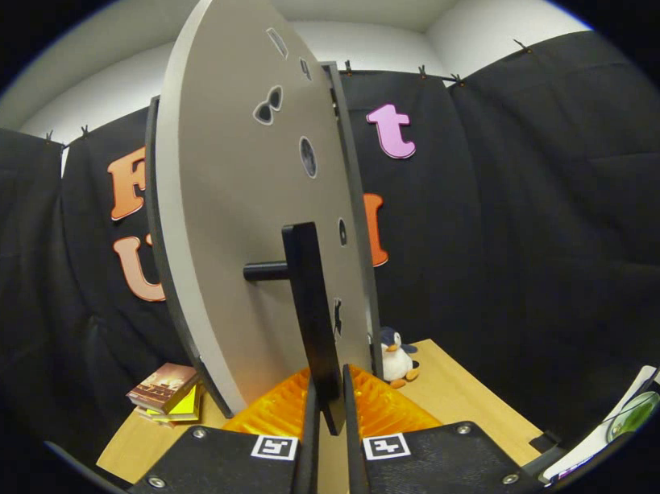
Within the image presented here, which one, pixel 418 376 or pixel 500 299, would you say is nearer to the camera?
pixel 418 376

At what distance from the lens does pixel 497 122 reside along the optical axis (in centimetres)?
78.2

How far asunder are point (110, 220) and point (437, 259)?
52.46 inches

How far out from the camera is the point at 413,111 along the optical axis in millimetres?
933

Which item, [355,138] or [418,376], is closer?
[418,376]

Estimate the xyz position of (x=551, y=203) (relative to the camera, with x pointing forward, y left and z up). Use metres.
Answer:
(0.650, -0.749, 0.180)

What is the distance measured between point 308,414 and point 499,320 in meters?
1.138

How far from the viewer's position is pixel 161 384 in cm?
59.6

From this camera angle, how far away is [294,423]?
0.081 m

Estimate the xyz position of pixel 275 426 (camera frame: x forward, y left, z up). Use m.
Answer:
(0.077, 0.022, -0.079)

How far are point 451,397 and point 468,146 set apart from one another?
1.085 meters

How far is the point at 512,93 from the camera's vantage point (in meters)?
0.648

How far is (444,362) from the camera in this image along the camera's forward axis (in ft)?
2.122

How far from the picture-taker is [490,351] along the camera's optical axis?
3.119ft

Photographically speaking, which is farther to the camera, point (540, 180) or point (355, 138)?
point (355, 138)

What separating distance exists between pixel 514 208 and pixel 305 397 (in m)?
1.033

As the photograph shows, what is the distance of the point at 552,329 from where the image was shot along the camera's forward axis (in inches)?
25.83

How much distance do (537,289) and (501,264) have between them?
0.203 meters

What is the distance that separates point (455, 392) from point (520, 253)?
2.121 ft

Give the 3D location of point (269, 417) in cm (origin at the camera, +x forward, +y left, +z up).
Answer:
(8.4, 2.5, -7.9)

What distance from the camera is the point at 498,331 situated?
917mm
